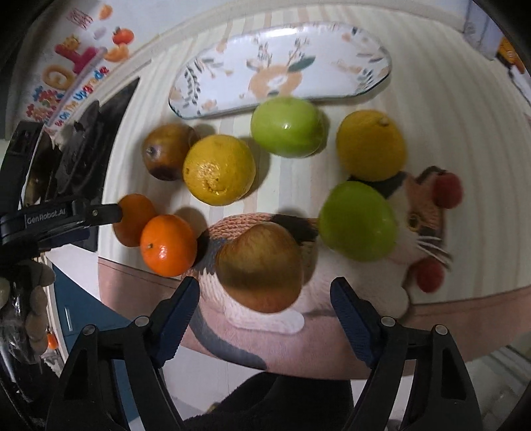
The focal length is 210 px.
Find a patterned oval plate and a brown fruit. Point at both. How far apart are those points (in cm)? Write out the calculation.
Patterned oval plate: pixel (310, 60), depth ≈ 18.2 cm
Brown fruit: pixel (259, 268), depth ≈ 12.1 cm
Difference across the image ≈ 23.1 cm
Depth difference = 18.2 − 12.1 = 6.1 cm
Straight-line distance = √(difference across the image² + depth difference²) = √(23.1² + 6.1²) = 23.9 cm
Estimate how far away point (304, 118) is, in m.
0.135
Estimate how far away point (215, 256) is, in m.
0.201
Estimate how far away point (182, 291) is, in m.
0.092
